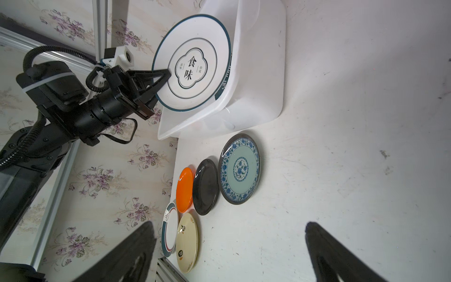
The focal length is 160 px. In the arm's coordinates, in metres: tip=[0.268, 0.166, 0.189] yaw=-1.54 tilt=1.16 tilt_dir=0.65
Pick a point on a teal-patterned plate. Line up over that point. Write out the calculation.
Teal-patterned plate: pixel (238, 166)
Going straight down, the gripper lands at: (347, 219)
Gap right in the picture ≈ -0.202 m
Gap up in the picture ≈ 0.100 m
Picture right, in the arm's axes = (cos(yaw), sin(yaw)) = (cos(-1.54), sin(-1.54)) = (0.031, -1.000)
Picture up, in the arm's axes = (-sin(yaw), cos(yaw)) = (1.000, 0.031)
Move = gap right × picture right + gap up × picture up = -0.202 × (0.031, -1.000) + 0.100 × (1.000, 0.031) = (0.094, 0.205) m
Goal = tip + move = (0.268, 0.166) + (0.094, 0.205) = (0.362, 0.371) m
Length of the move = √(0.094² + 0.205²) = 0.226 m
Lined up before moving (within 0.02 m)? 0.226 ≥ 0.02, so no
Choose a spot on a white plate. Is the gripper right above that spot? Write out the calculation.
White plate: pixel (193, 51)
Going straight down, the gripper lands at: (347, 219)
Gap right in the picture ≈ -0.149 m
Gap up in the picture ≈ 0.292 m
Picture right, in the arm's axes = (cos(yaw), sin(yaw)) = (cos(-1.54), sin(-1.54)) = (0.031, -1.000)
Picture up, in the arm's axes = (-sin(yaw), cos(yaw)) = (1.000, 0.031)
Move = gap right × picture right + gap up × picture up = -0.149 × (0.031, -1.000) + 0.292 × (1.000, 0.031) = (0.287, 0.158) m
Goal = tip + move = (0.268, 0.166) + (0.287, 0.158) = (0.555, 0.324) m
Length of the move = √(0.287² + 0.158²) = 0.328 m
Lined up (within 0.02 m)? 0.328 ≥ 0.02, so no
